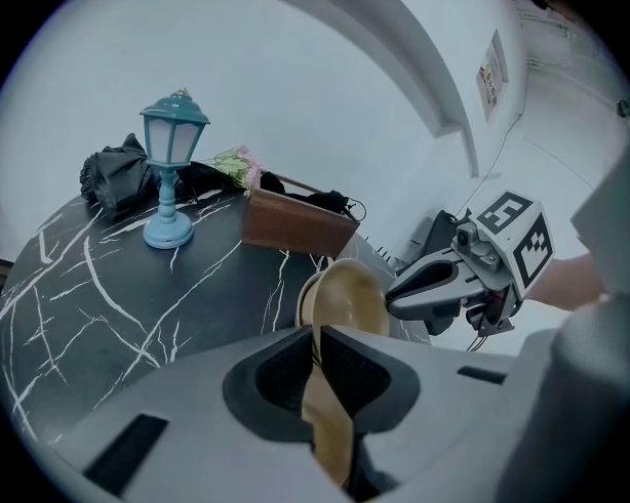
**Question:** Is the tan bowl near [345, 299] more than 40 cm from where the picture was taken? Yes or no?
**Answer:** No

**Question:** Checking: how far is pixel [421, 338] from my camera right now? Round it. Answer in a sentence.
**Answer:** Along the camera's viewing axis, pixel [421, 338] is 26 cm out.

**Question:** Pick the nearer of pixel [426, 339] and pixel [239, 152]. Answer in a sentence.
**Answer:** Of pixel [426, 339] and pixel [239, 152], the one in front from the camera's view is pixel [426, 339].

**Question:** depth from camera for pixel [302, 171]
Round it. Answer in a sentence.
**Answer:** From the viewpoint of this photo, pixel [302, 171] is 56 cm away.

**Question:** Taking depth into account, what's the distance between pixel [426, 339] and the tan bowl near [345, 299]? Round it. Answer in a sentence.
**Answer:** The straight-line distance between pixel [426, 339] and the tan bowl near [345, 299] is 26 cm.

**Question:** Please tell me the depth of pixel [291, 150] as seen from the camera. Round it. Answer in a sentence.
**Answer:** The distance from the camera to pixel [291, 150] is 49 cm.

